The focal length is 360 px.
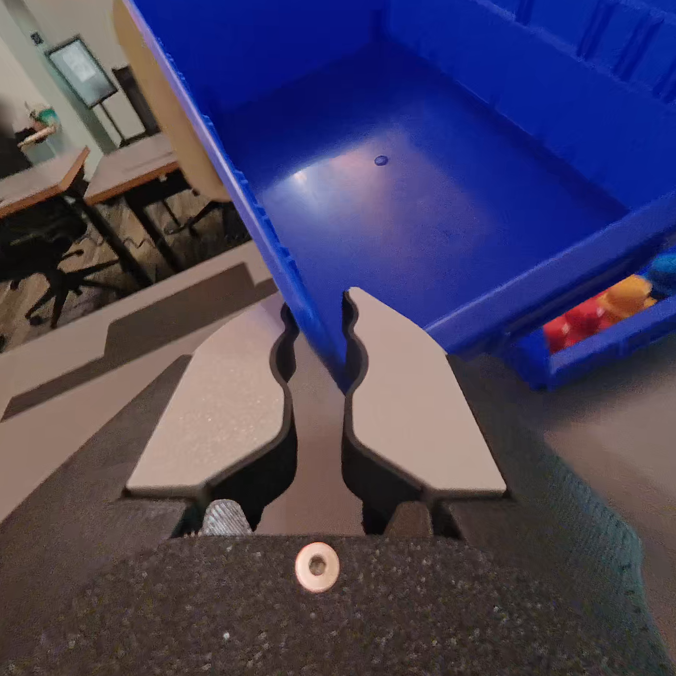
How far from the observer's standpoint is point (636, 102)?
0.586 ft

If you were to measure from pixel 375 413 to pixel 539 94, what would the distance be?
0.792ft

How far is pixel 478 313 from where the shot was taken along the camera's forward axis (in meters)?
0.134

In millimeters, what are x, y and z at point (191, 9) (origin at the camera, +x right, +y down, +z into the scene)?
(-98, -220, 226)

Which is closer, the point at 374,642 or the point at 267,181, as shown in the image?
the point at 374,642

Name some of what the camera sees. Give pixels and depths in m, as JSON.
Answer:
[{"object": "grey table", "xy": [614, 470], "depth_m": 0.279}, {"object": "empty blue bin", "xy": [405, 215], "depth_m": 0.221}]

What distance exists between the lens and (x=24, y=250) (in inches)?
71.32

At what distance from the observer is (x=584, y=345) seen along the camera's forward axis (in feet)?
0.955

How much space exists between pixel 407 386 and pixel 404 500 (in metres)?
0.026

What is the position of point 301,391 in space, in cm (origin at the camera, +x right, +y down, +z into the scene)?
(-4.2, 5.9, 40.2)

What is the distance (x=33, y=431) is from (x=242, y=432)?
55.9cm

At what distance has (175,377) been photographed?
8.4 centimetres

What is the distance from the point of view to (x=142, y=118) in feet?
6.904

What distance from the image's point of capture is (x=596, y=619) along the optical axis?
52mm

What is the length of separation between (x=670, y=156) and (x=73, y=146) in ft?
15.929

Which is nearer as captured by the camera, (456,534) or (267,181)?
(456,534)

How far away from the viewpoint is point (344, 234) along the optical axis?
0.727ft

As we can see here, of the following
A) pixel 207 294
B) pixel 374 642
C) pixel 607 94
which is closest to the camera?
pixel 374 642
